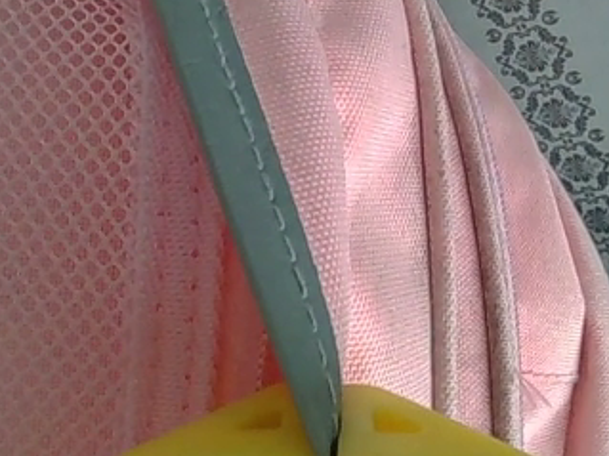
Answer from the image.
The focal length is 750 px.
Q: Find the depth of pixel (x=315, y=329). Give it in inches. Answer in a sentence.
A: From the viewpoint of this photo, pixel (x=315, y=329) is 3.1 in away.
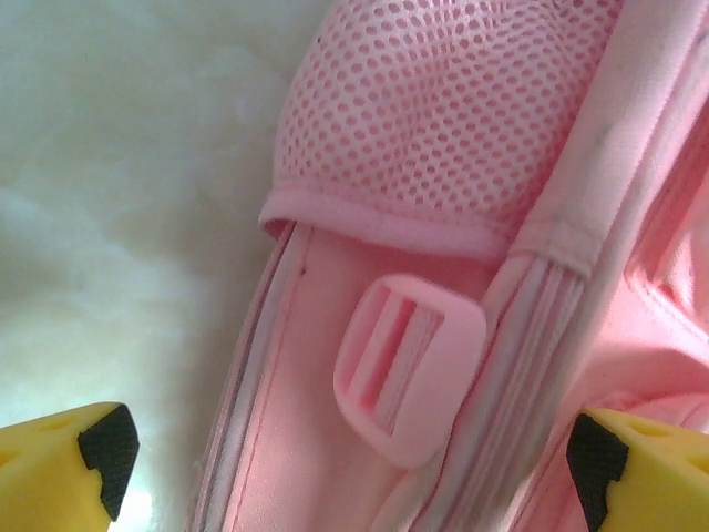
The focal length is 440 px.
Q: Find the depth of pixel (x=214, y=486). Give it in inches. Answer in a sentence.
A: From the viewpoint of this photo, pixel (x=214, y=486) is 4.5 in away.
